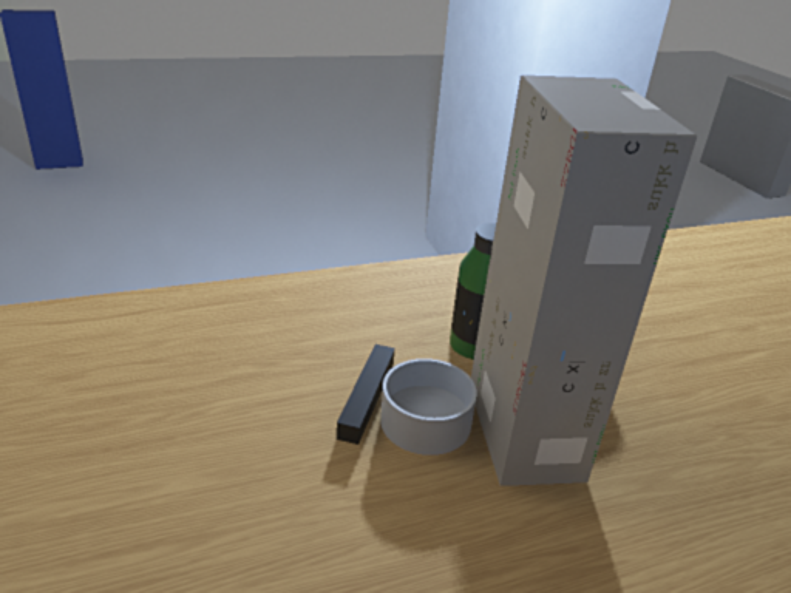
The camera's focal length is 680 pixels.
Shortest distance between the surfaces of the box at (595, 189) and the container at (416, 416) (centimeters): 0.7
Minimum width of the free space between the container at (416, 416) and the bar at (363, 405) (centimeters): 0.6
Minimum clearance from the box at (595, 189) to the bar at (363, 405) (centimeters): 6.3
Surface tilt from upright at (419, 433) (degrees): 0
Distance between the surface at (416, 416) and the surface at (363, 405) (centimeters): 4.6
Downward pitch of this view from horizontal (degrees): 33
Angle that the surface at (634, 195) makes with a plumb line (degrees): 0
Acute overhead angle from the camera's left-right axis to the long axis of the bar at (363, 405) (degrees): 75
